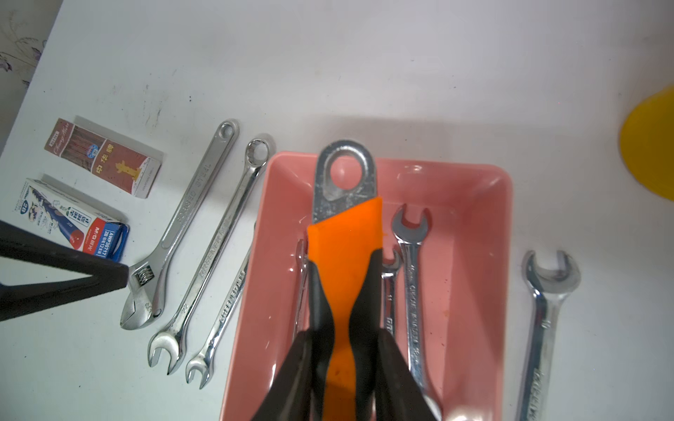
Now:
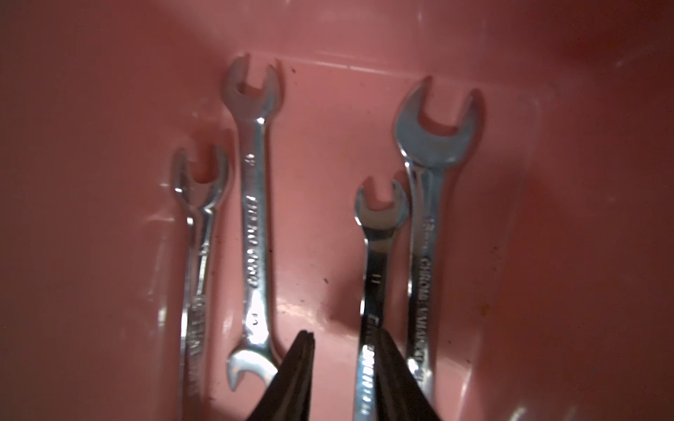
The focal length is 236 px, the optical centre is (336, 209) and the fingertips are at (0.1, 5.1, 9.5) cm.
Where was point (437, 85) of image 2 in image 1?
[409, 207]
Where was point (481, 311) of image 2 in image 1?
[444, 314]
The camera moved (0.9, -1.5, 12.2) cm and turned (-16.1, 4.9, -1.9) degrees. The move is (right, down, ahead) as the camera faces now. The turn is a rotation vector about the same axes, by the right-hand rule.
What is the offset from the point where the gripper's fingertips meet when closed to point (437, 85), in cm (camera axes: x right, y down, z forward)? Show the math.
Same point in image 1: (409, 207)
Lens distortion: small, but non-square pixels can throw off triangulation
Estimated depth ~ 9.7 cm
Right of the camera ~ 4.1 cm
Down from the camera ~ -4.8 cm
Offset = (right, down, depth) - fingertips = (4.1, -4.8, 9.7) - (0.1, 5.1, 9.5) = (4.0, -9.9, 0.2) cm
Between the fingers? no
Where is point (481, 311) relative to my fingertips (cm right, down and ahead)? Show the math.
Same point in image 1: (444, 314)
Lens distortion: small
With the camera's turn undone = (444, 314) rotated by (16.1, -4.9, 1.9) degrees = (411, 242)
Parallax in x = 411 - 481 = -70 px
Pixels from centre = 411 - 336 = 75 px
Depth = (focal length * move right - pixels from centre * move ahead) / parallax = (236 * 0.9 - 75 * 12.2) / (-70) = (212.4 - 915) / (-70) = -702.6 / (-70) = 10.0 cm
Right of the camera ~ 6.1 cm
Down from the camera ~ 4.0 cm
Offset = (right, down, depth) - fingertips = (6.1, 4.0, 10.0) - (0.1, 5.1, 9.5) = (6.0, -1.1, 0.5) cm
Between the fingers? no
